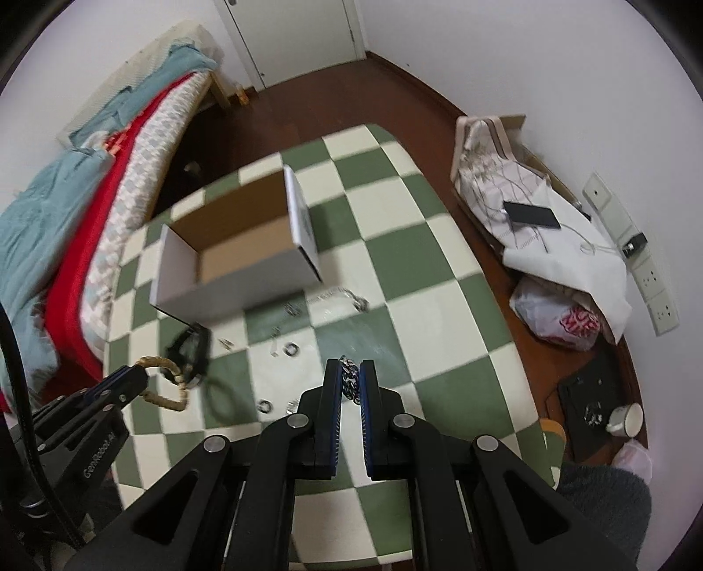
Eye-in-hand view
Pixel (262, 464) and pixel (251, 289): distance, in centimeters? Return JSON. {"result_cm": 23.0}
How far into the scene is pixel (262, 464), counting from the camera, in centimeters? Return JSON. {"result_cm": 5.4}
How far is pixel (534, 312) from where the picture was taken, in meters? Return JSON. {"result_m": 0.566}
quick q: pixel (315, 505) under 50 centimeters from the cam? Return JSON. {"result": true}
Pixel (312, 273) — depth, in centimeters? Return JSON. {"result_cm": 26.9}
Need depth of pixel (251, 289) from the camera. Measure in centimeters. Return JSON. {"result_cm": 26.5}
